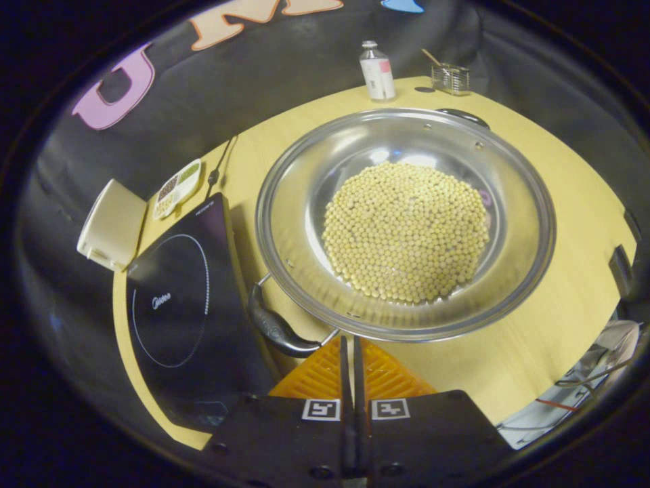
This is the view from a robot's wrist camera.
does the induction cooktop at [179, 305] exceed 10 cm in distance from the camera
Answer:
yes
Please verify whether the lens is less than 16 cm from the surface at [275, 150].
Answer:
no
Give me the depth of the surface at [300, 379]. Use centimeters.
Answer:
I'd say 8.8 cm.
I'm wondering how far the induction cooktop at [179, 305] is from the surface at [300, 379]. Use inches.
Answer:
Roughly 7.6 in.
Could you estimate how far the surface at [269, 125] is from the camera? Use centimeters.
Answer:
It's roughly 44.7 cm from the lens.
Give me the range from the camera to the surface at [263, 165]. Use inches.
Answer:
14.4 in or so.
